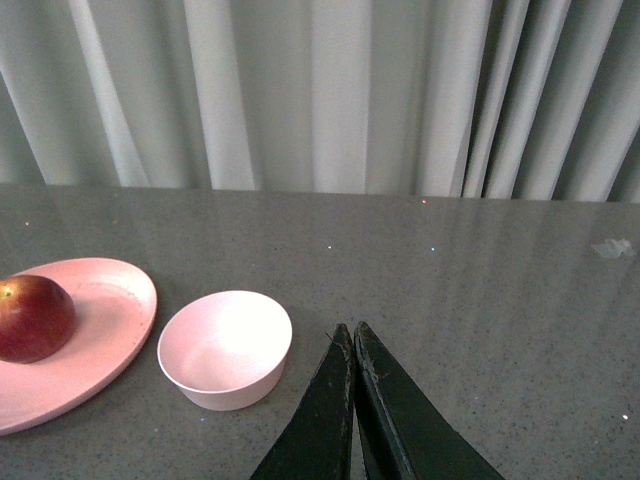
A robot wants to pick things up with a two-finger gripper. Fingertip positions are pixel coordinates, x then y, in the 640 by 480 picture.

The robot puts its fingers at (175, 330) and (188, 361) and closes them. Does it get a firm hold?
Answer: No

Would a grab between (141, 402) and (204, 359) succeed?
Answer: Yes

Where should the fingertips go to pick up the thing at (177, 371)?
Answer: [[242, 335], [293, 311]]

